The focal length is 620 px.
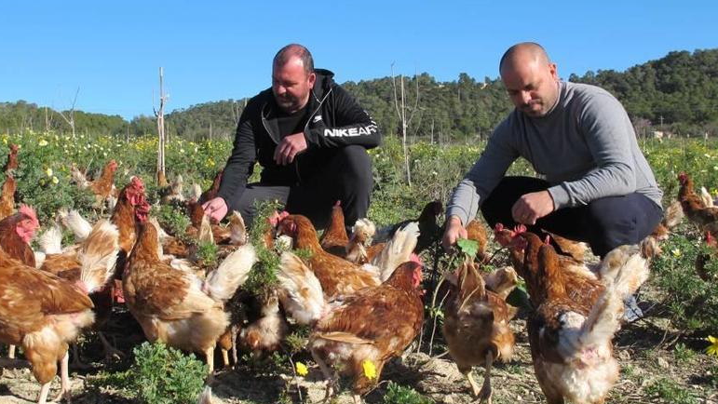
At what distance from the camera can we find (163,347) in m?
3.35

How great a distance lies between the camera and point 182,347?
13.3ft

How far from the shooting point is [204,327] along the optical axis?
156 inches

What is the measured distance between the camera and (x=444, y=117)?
1423 inches

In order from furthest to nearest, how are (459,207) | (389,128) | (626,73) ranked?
(626,73)
(389,128)
(459,207)

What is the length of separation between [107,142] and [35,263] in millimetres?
12838

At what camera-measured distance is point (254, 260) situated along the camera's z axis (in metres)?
4.00

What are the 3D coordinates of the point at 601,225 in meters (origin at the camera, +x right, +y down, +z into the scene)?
(1.81, 0.18, 4.62)

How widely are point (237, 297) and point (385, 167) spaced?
8.80 meters

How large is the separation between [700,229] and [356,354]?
694cm

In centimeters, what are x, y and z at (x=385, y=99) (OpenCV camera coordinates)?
(158, -623, 3724)

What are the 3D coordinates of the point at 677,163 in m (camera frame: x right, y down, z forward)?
(8.16, -0.99, 15.87)

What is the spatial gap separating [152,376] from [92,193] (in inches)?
269

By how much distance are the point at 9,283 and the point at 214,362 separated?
4.94 feet

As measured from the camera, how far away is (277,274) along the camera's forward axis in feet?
12.9

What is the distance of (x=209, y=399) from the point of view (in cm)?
255

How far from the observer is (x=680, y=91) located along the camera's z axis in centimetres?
4873

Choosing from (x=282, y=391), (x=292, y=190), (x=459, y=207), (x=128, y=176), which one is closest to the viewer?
(x=282, y=391)

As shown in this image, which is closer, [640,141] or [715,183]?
[715,183]

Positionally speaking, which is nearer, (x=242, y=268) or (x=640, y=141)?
(x=242, y=268)

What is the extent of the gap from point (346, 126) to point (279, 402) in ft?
10.7

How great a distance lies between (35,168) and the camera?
8.51m

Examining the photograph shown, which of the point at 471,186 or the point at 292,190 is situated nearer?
the point at 471,186
